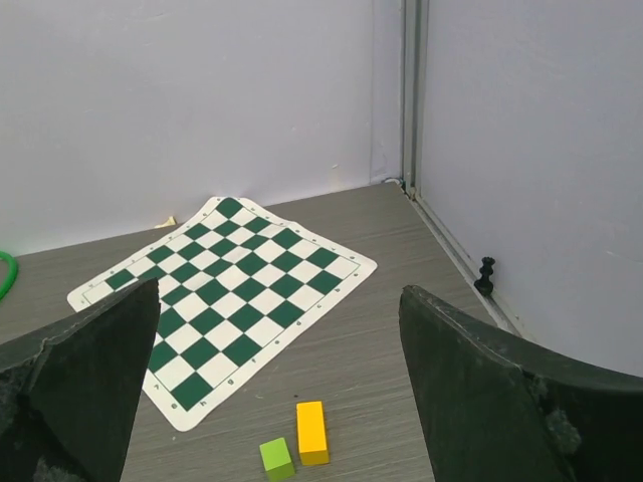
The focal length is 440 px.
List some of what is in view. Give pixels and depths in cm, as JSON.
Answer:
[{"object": "yellow block", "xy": [310, 433], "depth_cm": 39.9}, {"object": "green block", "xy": [276, 459], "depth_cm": 38.3}]

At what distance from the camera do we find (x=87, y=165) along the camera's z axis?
68.5 cm

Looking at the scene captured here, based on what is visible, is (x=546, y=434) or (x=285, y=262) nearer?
(x=546, y=434)

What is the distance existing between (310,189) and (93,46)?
16.33 inches

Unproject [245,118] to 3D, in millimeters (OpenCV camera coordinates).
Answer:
(-125, -200, 704)

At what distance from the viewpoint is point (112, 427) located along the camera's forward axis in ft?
0.351

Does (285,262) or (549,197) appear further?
(285,262)

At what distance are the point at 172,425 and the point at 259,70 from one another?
51.4cm

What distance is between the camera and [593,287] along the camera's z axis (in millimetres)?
422

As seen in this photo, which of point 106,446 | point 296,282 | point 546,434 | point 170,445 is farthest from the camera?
point 296,282

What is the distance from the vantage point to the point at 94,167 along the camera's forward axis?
0.689 m

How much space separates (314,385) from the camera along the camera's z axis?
47.0 cm

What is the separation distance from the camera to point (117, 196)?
726 millimetres

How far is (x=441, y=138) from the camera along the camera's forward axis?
671 millimetres

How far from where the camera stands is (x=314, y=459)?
15.52 inches

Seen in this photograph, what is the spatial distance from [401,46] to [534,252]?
1.273ft

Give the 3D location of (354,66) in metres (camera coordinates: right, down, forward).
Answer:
(0.051, -0.277, 0.698)

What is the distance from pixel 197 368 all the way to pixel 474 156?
44.3cm
